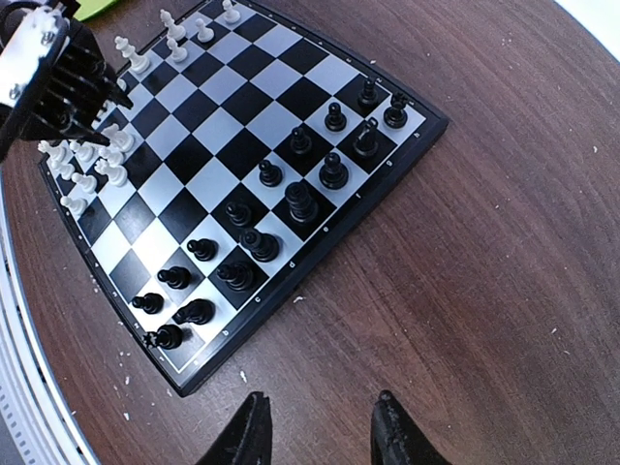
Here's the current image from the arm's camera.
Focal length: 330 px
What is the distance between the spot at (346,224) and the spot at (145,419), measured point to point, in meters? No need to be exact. 0.22m
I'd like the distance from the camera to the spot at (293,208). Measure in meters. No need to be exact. 0.20m
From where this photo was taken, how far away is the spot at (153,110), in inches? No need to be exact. 10in
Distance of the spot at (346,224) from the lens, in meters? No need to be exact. 0.21m
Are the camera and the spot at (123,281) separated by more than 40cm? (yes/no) No
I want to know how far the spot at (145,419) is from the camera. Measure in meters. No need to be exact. 0.21m
